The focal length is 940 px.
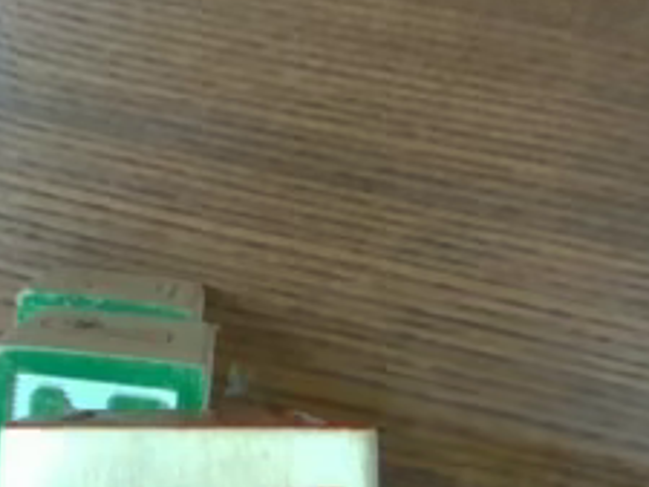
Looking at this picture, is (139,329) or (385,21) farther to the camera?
(385,21)

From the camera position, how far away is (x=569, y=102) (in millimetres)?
188

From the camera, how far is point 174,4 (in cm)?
17.9

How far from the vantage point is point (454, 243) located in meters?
0.188

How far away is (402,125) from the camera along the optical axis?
18.5 centimetres

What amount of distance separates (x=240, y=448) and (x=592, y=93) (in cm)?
13.0

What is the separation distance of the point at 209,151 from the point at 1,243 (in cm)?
4.6

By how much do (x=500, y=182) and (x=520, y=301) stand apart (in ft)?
0.077

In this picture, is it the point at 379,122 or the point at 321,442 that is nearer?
the point at 321,442

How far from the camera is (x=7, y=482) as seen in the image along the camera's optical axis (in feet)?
0.252

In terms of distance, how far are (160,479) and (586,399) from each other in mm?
133

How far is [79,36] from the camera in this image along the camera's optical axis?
17.8 centimetres

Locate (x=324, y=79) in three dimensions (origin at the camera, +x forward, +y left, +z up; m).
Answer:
(0.183, 0.001, 0.032)

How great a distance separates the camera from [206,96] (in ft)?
0.596

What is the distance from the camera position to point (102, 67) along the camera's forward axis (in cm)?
17.9

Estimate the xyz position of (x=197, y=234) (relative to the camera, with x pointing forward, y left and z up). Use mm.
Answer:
(184, 26, 2)

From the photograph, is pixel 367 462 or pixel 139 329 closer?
pixel 367 462

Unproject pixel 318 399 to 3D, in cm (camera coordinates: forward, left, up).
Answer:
(18.9, 0.2, -3.1)

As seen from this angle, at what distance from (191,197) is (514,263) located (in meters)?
0.064

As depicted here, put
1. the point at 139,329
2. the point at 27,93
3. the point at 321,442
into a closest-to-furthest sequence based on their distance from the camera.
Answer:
the point at 321,442 < the point at 139,329 < the point at 27,93

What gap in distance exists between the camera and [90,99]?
0.180 meters

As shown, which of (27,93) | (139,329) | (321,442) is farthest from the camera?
(27,93)

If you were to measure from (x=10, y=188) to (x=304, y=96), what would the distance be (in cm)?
6.1
